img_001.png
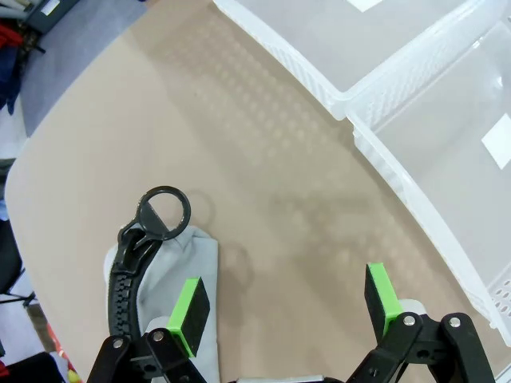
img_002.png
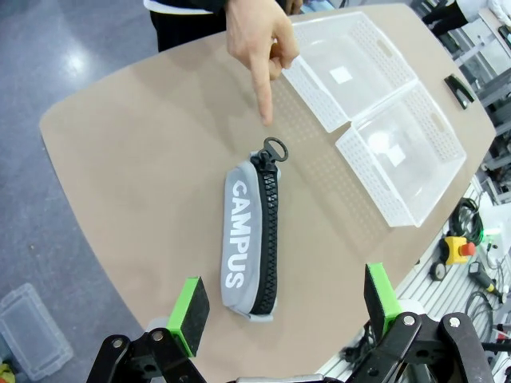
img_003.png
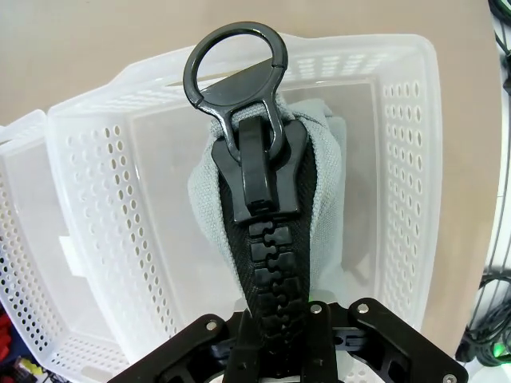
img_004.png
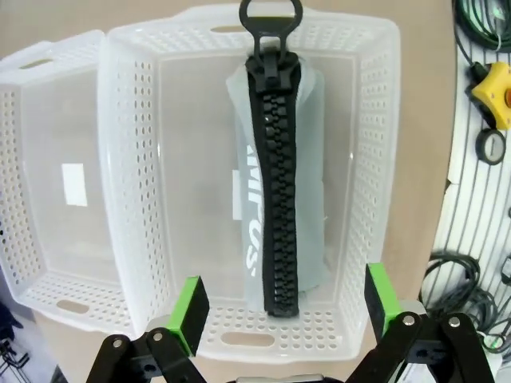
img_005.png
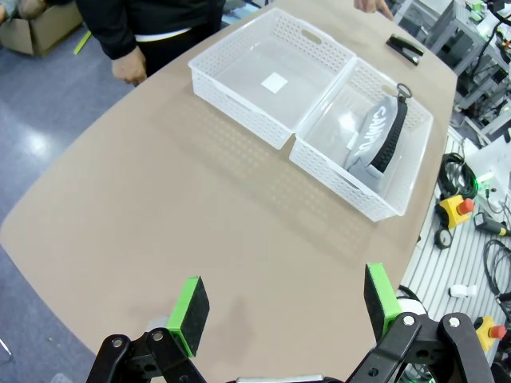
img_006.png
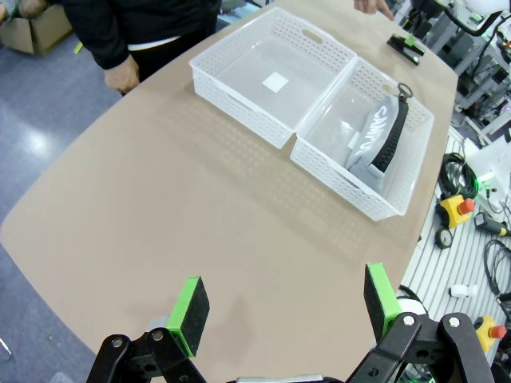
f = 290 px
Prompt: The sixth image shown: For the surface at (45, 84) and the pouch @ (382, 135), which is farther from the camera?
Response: surface at (45, 84)

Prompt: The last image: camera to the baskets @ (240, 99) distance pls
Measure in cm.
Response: 43.1

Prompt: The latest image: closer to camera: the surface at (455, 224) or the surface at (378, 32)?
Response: surface at (455, 224)

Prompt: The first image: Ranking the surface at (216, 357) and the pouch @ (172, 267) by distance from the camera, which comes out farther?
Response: surface at (216, 357)

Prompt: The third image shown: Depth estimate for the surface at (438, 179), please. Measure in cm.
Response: 11.5

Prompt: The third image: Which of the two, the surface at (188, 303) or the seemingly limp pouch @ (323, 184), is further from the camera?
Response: surface at (188, 303)

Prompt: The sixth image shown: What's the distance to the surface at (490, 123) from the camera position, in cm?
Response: 205.2

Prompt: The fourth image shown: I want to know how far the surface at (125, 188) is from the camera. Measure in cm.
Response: 22.7

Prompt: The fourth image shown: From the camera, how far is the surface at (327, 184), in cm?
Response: 26.8

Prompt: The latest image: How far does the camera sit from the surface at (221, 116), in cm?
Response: 50.0

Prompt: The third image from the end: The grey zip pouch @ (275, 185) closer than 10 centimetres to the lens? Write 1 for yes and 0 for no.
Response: 0

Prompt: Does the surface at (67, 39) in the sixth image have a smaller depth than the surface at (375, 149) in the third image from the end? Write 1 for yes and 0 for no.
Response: 0

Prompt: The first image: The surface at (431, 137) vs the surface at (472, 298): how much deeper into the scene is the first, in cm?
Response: 5.9

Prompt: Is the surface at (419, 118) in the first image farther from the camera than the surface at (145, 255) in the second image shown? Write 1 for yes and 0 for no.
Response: 0

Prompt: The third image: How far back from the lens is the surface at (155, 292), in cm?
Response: 23.7

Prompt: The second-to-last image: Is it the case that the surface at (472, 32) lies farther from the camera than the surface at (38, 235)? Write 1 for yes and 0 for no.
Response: 1

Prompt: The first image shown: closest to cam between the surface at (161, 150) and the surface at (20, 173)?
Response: surface at (161, 150)

